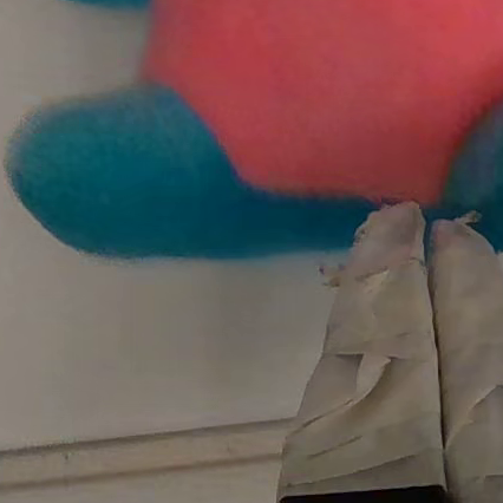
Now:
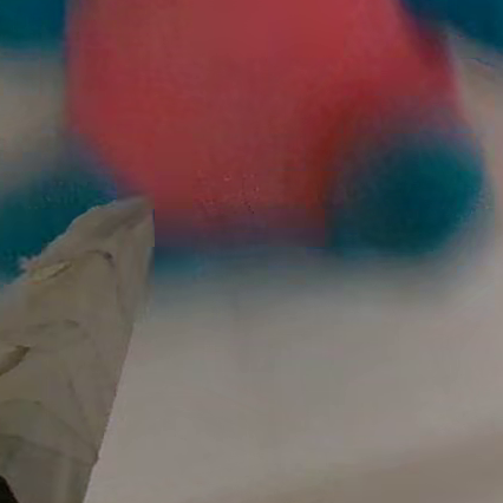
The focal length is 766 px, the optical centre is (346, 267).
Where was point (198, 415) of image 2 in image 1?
[225, 329]
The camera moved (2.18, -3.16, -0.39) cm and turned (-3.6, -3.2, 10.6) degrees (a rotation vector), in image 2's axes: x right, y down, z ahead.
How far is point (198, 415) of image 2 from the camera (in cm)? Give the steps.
Match in image 1: (225, 329)
Lens distortion: small
With the camera's turn undone = (225, 329) rotated by (3.6, 3.2, -10.6) degrees = (278, 298)
Shift in y = 298 − 415 = -117 px
Pixels from centre = 298 − 267 = 31 px
Depth = (focal length × move down − pixels from centre × move ahead) / shift = (766 × (-3.16) − 31 × (-0.39)) / (-117) = (-2420.56 − (-12.09)) / (-117) = -2408.47 / (-117) = 20.6 cm
